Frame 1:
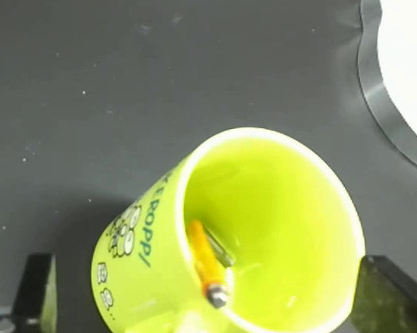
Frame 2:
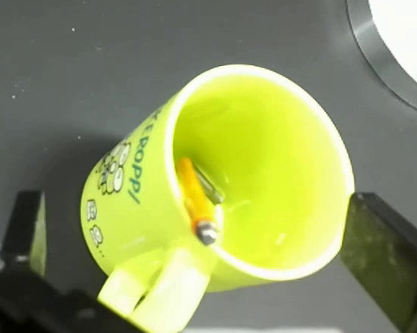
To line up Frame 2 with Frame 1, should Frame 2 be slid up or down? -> down
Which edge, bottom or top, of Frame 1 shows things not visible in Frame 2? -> top
